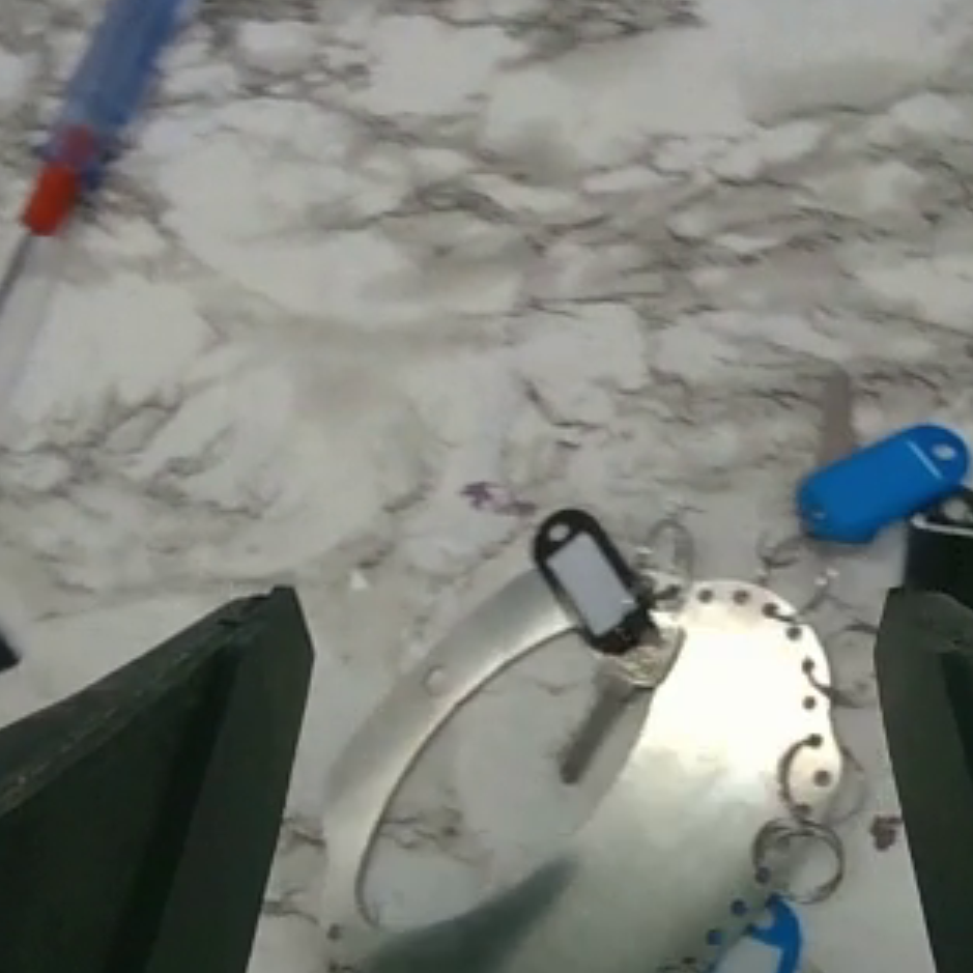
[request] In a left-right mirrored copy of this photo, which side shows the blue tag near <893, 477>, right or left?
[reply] left
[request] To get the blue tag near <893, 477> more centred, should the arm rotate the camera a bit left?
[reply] no
